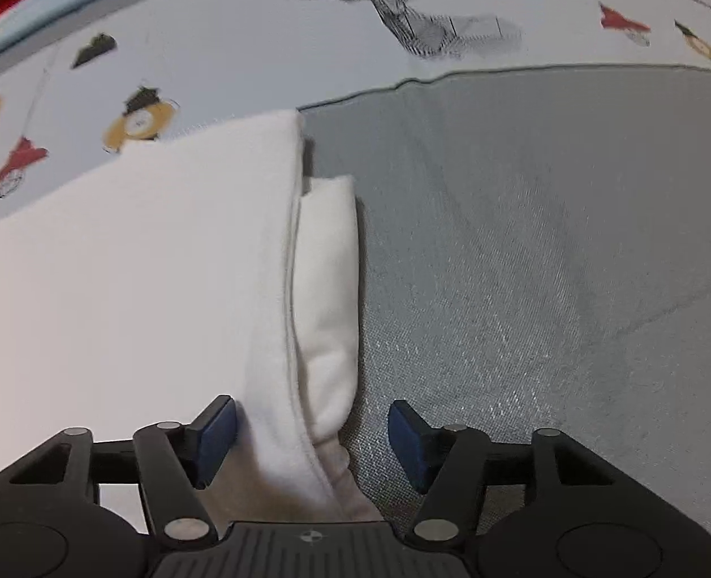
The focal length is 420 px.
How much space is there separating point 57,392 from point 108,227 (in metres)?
0.104

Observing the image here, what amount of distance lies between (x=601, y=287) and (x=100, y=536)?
0.231 metres

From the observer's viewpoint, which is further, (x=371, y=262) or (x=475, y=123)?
(x=475, y=123)

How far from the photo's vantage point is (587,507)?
0.190 feet

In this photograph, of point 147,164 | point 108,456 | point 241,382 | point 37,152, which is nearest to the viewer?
point 108,456

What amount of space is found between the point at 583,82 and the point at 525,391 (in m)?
0.247

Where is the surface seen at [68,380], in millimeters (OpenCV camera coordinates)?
(-142, 45, 173)

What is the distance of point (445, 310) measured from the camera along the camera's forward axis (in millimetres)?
198

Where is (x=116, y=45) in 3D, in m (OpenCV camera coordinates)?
(-0.239, -0.260, 0.337)

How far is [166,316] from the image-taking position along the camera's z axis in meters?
0.179

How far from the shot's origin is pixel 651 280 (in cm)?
19.9

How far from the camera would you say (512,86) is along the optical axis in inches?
10.39

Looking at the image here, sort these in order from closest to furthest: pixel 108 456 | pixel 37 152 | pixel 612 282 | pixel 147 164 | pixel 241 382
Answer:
pixel 108 456, pixel 241 382, pixel 612 282, pixel 147 164, pixel 37 152

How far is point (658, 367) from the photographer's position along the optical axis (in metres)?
0.178

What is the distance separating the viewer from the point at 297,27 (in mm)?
307

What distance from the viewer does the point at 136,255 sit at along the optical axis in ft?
0.692

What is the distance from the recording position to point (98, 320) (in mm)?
197

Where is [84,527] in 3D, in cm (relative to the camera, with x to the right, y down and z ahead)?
(-4.0, 3.6, 4.7)

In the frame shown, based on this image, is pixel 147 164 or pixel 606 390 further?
pixel 147 164

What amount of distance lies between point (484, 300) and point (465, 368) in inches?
1.39

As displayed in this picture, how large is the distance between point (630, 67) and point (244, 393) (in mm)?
395

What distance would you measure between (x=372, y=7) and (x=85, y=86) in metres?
0.276

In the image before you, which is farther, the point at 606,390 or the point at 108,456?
the point at 606,390
